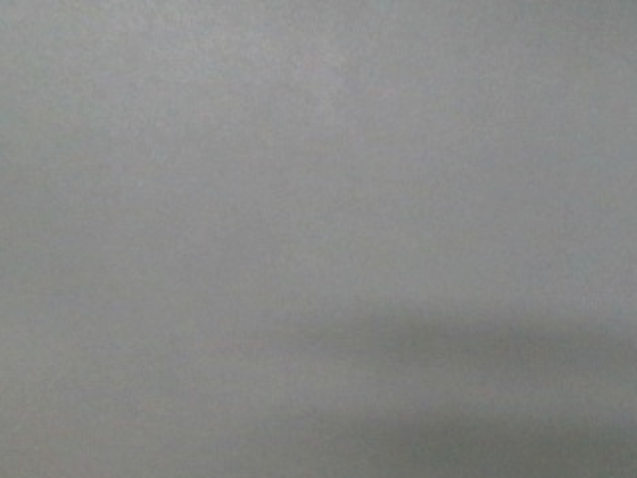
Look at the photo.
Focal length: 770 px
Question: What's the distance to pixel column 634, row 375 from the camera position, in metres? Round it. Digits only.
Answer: 0.53

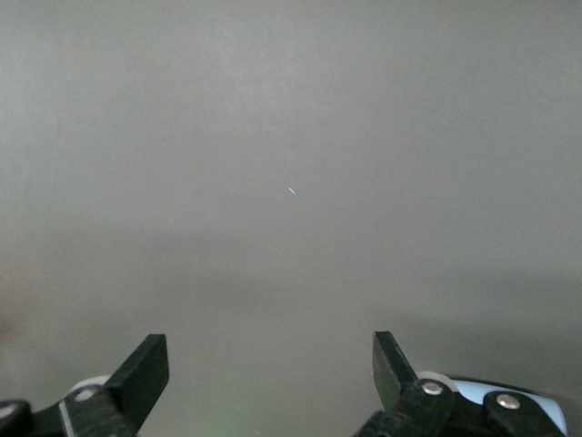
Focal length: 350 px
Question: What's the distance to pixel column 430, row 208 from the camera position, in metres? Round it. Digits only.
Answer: 0.38

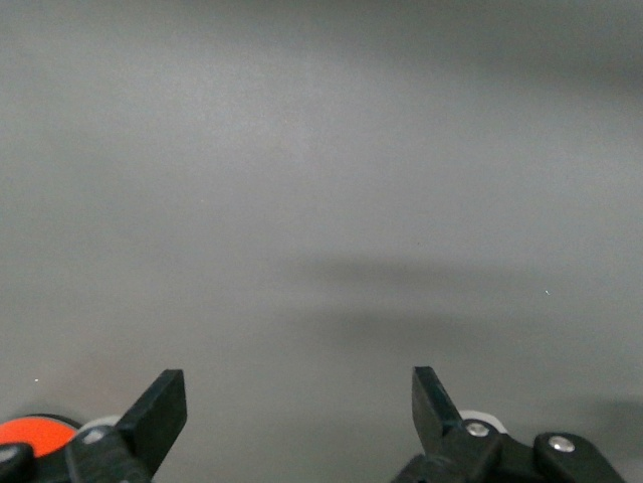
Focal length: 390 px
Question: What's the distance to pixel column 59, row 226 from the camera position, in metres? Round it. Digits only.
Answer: 0.51

